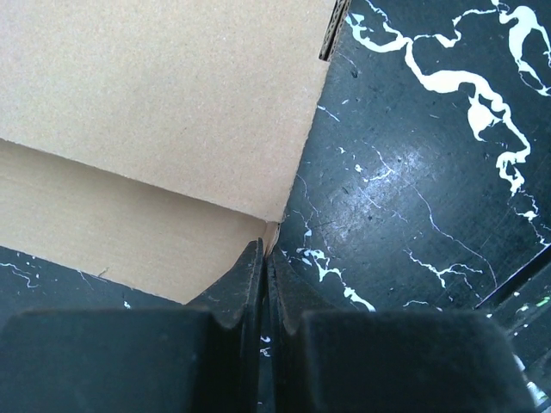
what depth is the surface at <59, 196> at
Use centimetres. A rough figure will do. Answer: 17 centimeters or so.
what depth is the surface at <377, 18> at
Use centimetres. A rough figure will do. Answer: 17 centimeters or so.
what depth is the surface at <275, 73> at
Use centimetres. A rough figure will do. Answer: 13 centimeters or so.
